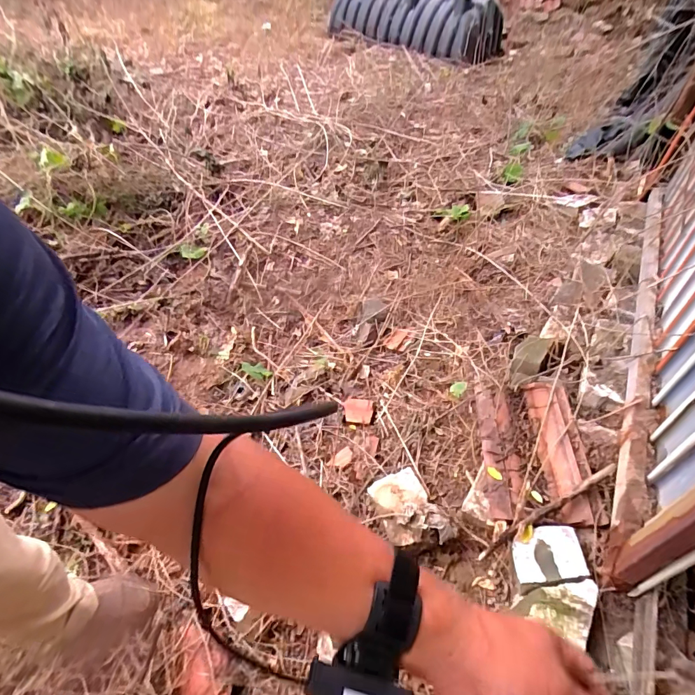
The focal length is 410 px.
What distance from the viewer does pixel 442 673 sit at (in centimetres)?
28.2

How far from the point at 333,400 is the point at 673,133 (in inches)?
56.66

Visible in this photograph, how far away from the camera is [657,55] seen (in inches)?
64.27

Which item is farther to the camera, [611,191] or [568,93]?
[568,93]

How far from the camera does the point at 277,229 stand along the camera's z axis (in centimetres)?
184.3

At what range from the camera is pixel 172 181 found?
203.5 cm

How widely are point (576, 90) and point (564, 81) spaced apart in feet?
0.28

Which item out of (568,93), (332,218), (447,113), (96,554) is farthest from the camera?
(447,113)

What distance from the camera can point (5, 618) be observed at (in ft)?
2.08

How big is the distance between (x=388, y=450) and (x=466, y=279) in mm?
719

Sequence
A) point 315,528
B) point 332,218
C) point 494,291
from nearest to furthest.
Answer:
point 315,528
point 494,291
point 332,218

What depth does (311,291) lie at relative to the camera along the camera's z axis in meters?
1.72

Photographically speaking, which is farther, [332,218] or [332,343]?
[332,218]

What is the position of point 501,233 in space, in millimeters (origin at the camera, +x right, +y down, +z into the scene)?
(608, -450, 1620)

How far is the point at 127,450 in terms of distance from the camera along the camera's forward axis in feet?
0.73

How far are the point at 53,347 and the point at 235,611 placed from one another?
851 millimetres

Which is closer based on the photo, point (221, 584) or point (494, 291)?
point (221, 584)

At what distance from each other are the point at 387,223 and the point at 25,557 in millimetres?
1695

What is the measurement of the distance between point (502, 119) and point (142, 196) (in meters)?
1.85

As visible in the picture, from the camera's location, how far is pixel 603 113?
6.701 ft

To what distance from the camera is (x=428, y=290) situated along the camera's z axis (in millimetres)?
1480

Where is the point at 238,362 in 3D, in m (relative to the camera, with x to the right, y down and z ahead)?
(-0.362, 0.050, 1.366)

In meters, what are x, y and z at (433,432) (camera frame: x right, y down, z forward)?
(0.226, 0.223, 1.080)
